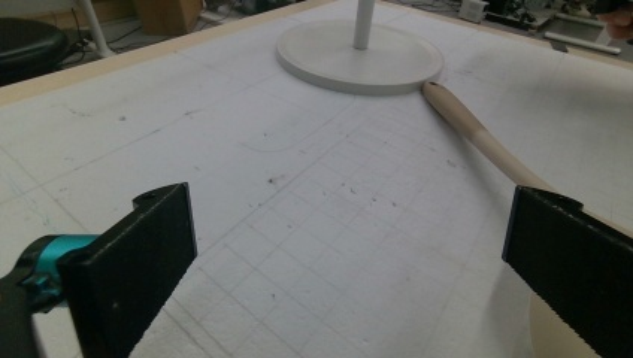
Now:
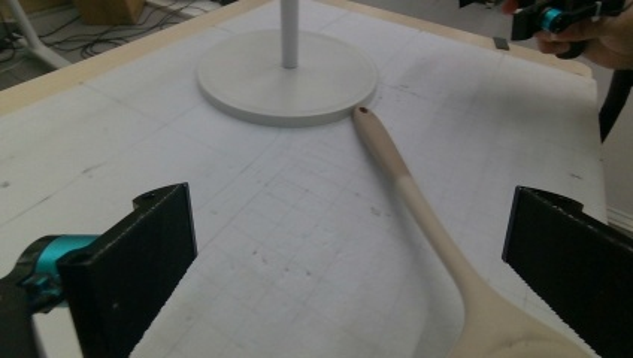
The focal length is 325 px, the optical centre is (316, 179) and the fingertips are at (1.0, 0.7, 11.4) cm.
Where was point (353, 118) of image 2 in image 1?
[422, 91]
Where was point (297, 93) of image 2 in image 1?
[370, 68]
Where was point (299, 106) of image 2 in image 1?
[372, 78]
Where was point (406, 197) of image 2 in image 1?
[484, 147]
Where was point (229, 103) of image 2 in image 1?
[309, 71]
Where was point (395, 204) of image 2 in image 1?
[469, 160]
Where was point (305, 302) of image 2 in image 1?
[394, 225]
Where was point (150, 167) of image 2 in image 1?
[241, 116]
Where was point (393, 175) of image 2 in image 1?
[469, 130]
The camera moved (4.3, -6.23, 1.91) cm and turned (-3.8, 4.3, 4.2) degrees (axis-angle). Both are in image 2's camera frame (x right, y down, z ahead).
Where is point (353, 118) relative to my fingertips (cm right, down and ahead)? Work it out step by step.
Same point in image 1: (422, 91)
Lens distortion: small
With the camera's turn undone = (422, 91) rotated by (3.8, -4.3, -4.2) degrees = (390, 63)
Shift in y = 63 - 118 = -55 px
Pixels from centre = 63 - 179 = -116 px
Depth = (focal length * move down - pixels from centre * move ahead) / shift = (325 * (-6.23) - (-116) * 1.91) / (-55) = (-2024.75 - (-221.56)) / (-55) = -1803.19 / (-55) = 32.8 cm
Right of the camera = (x - centre x) * depth / focal length = (353 - 316) * 32.8 / 325 = 3.7 cm
Down from the camera = (y - centre y) * depth / focal length = (118 - 179) * 32.8 / 325 = -6.2 cm
From the fingertips = (right, down, depth) - fingertips = (3.7, -6.2, 32.8) - (1.0, 0.7, 11.4) = (2.7, -6.9, 21.4) cm
Would the fingertips close on that exact spot? no
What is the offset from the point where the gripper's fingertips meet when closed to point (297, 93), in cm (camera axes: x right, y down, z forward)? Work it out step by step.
Same point in image 1: (370, 68)
Lens distortion: small
With the camera's turn undone = (370, 68) rotated by (3.8, -4.3, -4.2) degrees = (337, 42)
Shift in y = 42 - 93 = -51 px
Pixels from centre = 42 - 179 = -137 px
Depth = (focal length * move down - pixels from centre * move ahead) / shift = (325 * (-6.23) - (-137) * 1.91) / (-51) = (-2024.75 - (-261.67)) / (-51) = -1763.08 / (-51) = 34.6 cm
Right of the camera = (x - centre x) * depth / focal length = (297 - 316) * 34.6 / 325 = -2.0 cm
Down from the camera = (y - centre y) * depth / focal length = (93 - 179) * 34.6 / 325 = -9.2 cm
From the fingertips = (right, down, depth) - fingertips = (-2.0, -9.2, 34.6) - (1.0, 0.7, 11.4) = (-3.0, -9.9, 23.2) cm
Would the fingertips close on that exact spot? no
